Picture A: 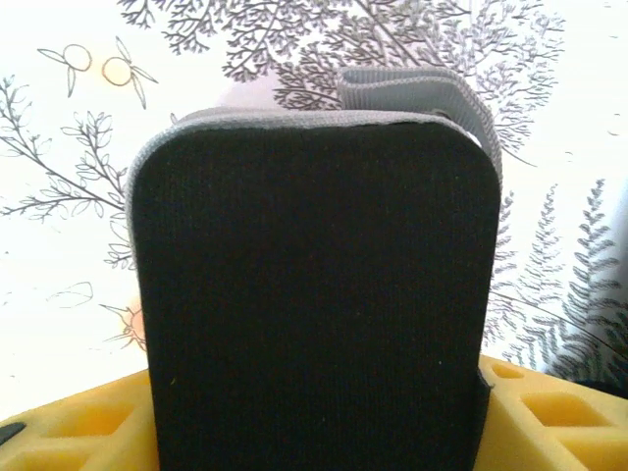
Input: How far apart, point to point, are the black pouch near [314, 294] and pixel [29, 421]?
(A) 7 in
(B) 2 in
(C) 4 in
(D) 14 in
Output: B
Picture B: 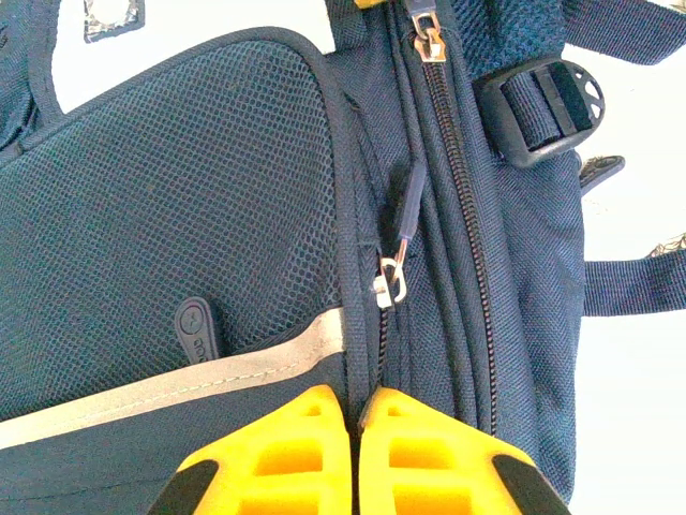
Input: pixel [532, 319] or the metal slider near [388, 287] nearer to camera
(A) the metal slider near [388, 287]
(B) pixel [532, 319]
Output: A
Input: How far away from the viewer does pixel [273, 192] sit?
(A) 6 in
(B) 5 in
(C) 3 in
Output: B
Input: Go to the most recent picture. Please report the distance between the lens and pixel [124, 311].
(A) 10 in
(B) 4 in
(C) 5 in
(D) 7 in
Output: C
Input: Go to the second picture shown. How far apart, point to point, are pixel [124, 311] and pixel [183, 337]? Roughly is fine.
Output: 1 in
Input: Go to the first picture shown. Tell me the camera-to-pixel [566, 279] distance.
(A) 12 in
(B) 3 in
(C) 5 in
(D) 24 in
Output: C
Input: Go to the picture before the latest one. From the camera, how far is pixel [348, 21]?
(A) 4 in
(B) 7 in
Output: A
